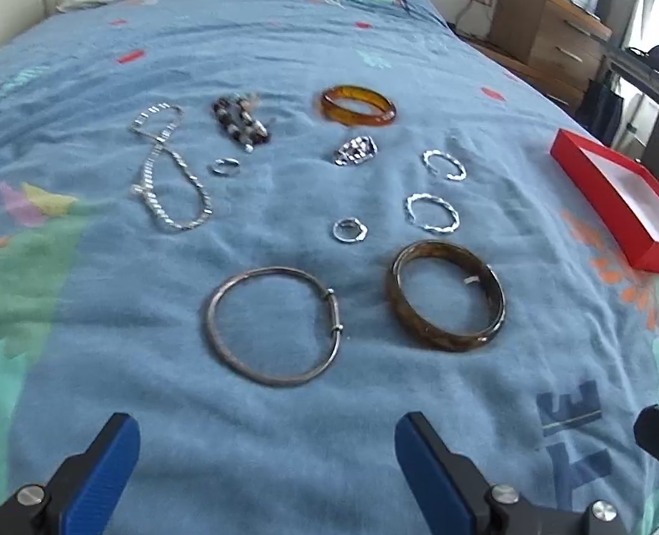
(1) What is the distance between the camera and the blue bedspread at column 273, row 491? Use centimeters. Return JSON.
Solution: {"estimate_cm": 13.1}
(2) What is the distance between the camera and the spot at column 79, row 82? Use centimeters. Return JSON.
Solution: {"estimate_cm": 34.1}
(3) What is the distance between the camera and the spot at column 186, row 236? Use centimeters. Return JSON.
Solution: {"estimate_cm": 21.4}
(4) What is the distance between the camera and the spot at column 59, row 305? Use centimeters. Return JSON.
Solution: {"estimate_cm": 16.8}
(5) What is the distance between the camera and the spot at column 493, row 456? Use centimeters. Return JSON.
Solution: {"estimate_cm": 15.9}
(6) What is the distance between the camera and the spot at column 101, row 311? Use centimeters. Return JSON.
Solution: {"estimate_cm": 17.1}
